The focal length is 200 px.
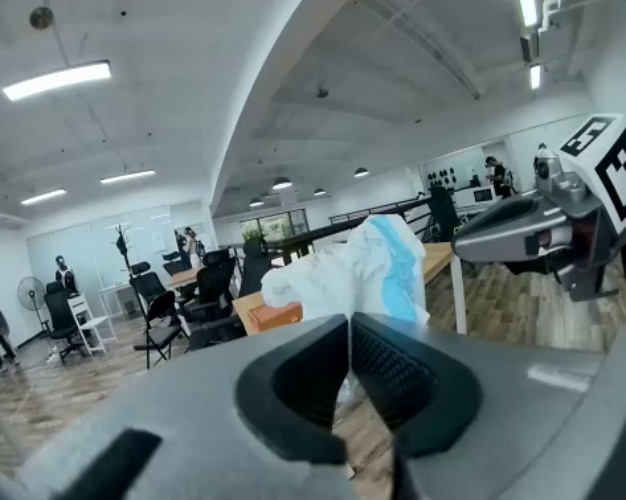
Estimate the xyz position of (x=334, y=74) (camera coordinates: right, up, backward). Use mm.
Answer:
(277, 3115, -2744)

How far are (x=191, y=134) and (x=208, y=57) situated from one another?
2348 mm

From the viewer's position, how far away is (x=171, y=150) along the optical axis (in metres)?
4.263

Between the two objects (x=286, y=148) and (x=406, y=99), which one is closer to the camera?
(x=406, y=99)

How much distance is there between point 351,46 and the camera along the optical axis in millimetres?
2089

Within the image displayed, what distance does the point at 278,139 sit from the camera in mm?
4848

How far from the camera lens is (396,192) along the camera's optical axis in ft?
17.113

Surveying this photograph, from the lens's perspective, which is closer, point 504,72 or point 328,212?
point 504,72

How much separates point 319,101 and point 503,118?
5.003 metres

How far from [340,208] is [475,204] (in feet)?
13.003

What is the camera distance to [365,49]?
2.149 m

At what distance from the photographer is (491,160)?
306.7cm

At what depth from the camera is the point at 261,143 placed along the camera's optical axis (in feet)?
15.991

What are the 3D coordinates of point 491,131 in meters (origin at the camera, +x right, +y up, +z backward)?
(4.894, 3.168, -3.572)

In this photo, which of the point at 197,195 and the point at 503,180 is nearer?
the point at 503,180

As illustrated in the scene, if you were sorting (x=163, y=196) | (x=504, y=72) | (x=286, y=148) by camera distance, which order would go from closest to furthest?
(x=504, y=72), (x=163, y=196), (x=286, y=148)

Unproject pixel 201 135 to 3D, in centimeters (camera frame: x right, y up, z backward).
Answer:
(-276.8, 262.1, -410.2)

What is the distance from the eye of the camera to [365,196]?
556.6cm

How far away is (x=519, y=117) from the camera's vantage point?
276.2 centimetres

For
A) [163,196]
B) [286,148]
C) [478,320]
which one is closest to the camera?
[478,320]

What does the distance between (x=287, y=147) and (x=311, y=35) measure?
16.524ft

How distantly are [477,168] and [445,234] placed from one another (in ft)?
14.164

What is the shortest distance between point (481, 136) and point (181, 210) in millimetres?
8659
